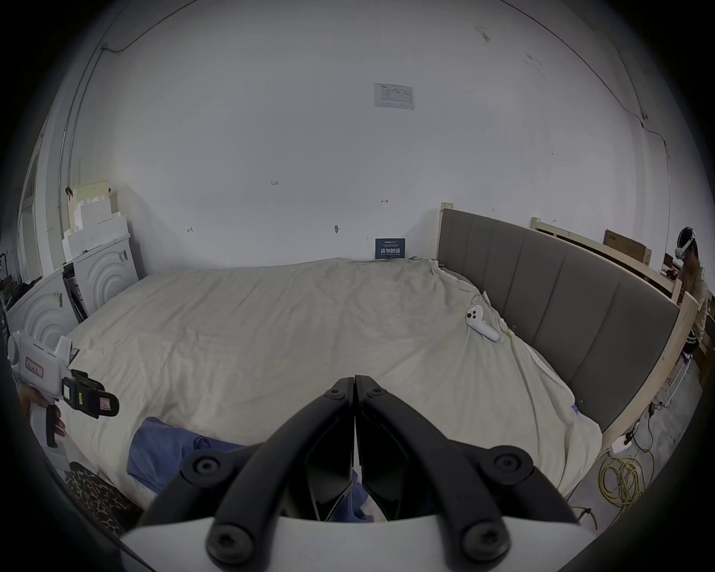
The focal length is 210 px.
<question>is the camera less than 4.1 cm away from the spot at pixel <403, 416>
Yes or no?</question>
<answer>no</answer>
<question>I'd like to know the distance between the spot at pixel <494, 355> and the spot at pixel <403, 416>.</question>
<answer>Best guess: 526 mm.</answer>
